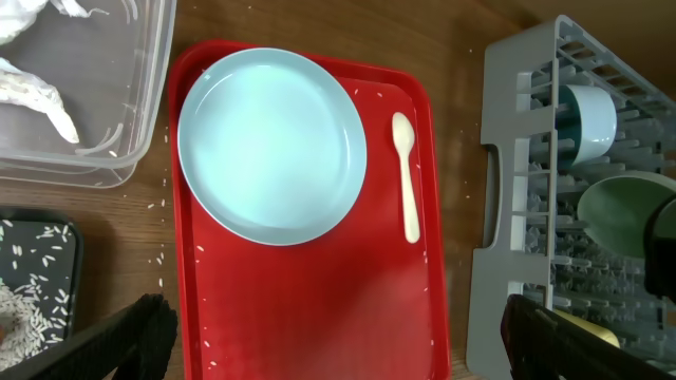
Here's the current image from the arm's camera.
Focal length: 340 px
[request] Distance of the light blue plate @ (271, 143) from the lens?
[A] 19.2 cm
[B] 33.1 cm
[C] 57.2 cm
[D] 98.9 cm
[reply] B
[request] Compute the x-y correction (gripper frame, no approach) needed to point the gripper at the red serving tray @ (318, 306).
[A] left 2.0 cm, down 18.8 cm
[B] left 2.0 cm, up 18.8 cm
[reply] A
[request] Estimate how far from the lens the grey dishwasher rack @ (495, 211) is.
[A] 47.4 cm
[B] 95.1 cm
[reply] A
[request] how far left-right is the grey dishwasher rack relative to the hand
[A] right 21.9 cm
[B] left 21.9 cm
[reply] A
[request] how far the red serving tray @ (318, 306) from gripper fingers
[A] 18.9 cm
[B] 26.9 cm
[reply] B
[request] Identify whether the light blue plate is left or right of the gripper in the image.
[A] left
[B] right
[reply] A
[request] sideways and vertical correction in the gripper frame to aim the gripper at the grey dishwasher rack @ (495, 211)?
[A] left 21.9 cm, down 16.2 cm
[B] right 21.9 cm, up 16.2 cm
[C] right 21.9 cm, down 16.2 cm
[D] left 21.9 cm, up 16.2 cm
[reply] C
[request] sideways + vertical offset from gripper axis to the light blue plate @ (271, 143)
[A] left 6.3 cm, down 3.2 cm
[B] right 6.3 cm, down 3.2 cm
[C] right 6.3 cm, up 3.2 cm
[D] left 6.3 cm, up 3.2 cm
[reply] A
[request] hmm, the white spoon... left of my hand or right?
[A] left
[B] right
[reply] B
